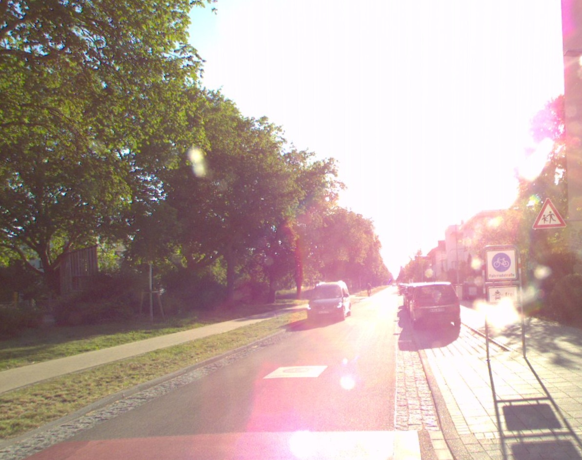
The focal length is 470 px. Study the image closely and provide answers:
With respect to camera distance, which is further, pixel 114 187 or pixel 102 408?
pixel 114 187

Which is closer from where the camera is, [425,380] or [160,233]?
[425,380]

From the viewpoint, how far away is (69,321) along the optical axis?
1983cm

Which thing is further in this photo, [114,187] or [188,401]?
[114,187]

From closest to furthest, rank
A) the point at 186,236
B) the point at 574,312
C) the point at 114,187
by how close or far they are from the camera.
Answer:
the point at 574,312 → the point at 114,187 → the point at 186,236

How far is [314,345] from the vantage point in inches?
504

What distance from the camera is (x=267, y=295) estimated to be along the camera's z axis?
41126 millimetres

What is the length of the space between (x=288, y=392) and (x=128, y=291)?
15927 mm

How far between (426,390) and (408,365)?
100 inches

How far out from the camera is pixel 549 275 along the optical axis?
19668 millimetres

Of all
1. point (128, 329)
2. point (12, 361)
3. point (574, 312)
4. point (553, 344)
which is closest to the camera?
point (553, 344)

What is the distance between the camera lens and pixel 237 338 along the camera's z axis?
51.0ft

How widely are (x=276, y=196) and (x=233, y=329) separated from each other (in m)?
11.4

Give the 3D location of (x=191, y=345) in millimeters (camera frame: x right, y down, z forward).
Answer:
(-2673, 3247, 13780)

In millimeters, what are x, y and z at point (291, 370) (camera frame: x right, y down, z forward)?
(37, 2649, 8947)

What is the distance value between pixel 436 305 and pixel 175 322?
10.5 meters

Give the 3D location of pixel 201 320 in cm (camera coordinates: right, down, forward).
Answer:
(-382, 406, 2221)

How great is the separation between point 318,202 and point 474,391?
39.2 metres

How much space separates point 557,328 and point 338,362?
6.90 m

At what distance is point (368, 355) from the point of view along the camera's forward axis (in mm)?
10564

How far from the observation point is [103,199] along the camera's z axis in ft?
53.0

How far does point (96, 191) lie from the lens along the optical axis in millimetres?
15029

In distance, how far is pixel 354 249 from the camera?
46689 millimetres
